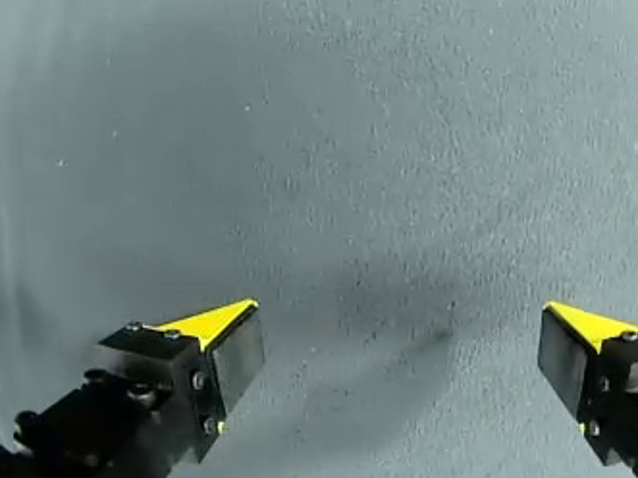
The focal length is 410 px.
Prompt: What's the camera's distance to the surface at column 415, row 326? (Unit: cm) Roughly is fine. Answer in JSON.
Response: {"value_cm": 13}

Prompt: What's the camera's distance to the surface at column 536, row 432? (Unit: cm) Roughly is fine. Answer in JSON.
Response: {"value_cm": 13}

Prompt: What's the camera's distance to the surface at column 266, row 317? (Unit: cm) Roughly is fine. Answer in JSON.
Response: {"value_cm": 14}

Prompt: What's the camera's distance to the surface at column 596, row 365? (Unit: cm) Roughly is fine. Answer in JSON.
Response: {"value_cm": 7}

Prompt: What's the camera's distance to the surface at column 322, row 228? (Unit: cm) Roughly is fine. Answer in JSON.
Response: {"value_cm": 13}

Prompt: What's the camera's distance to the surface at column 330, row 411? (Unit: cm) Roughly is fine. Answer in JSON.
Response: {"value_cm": 14}

